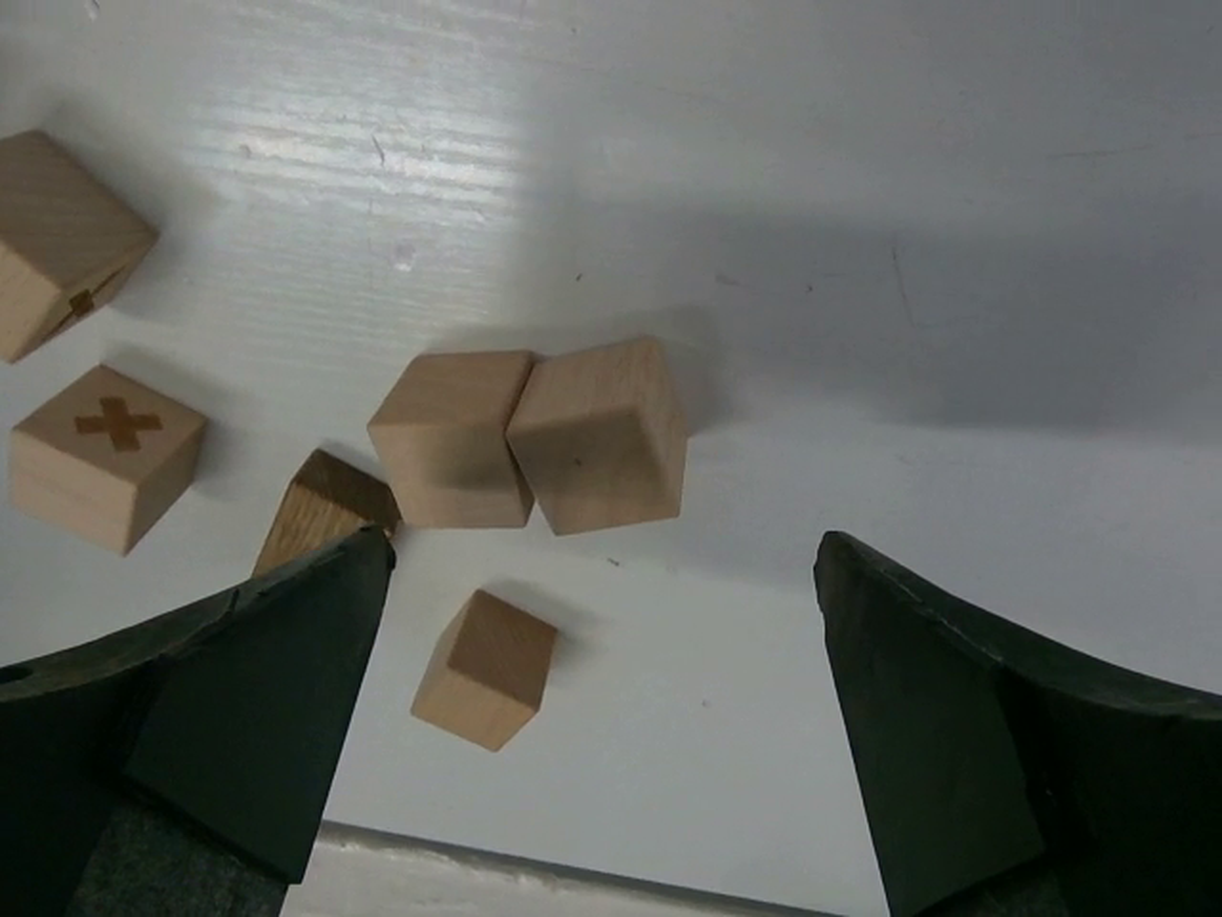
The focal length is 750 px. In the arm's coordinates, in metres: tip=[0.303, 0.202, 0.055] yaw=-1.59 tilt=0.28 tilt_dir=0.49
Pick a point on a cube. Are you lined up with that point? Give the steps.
Cube: at (596, 428)
Spot straight below the gripper: (611, 502)
Gap right in the image ≈ -0.002 m
Gap up in the image ≈ 0.019 m
Image right, in the arm's axes = (cos(yaw), sin(yaw)) = (cos(-1.59), sin(-1.59)) = (-0.019, -1.000)
Image up, in the arm's axes = (-sin(yaw), cos(yaw)) = (1.000, -0.019)
Move = gap right × image right + gap up × image up = -0.002 × (-0.019, -1.000) + 0.019 × (1.000, -0.019) = (0.019, 0.002) m
Goal = tip + move = (0.303, 0.202) + (0.019, 0.002) = (0.322, 0.204) m
Distance to move = √(0.019² + 0.002²) = 0.019 m
Lined up (within 0.02 m)? 0.019 < 0.02, so yes
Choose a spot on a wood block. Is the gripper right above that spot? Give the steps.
Wood block: at (104, 457)
Spot straight below the gripper: (611, 502)
Gap right in the image ≈ -0.123 m
Gap up in the image ≈ 0.000 m
Image right, in the arm's axes = (cos(yaw), sin(yaw)) = (cos(-1.59), sin(-1.59)) = (-0.019, -1.000)
Image up, in the arm's axes = (-sin(yaw), cos(yaw)) = (1.000, -0.019)
Move = gap right × image right + gap up × image up = -0.123 × (-0.019, -1.000) + 0.000 × (1.000, -0.019) = (0.002, 0.123) m
Goal = tip + move = (0.303, 0.202) + (0.002, 0.123) = (0.305, 0.325) m
Distance to move = √(0.002² + 0.123²) = 0.123 m
Lined up (within 0.02 m)? 0.123 ≥ 0.02, so no
